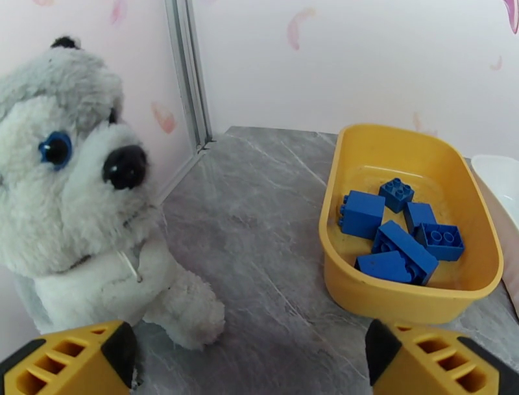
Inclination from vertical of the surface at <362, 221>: 1 degree
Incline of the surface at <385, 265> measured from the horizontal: 3 degrees
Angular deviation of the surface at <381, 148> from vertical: 7 degrees
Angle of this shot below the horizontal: 38 degrees
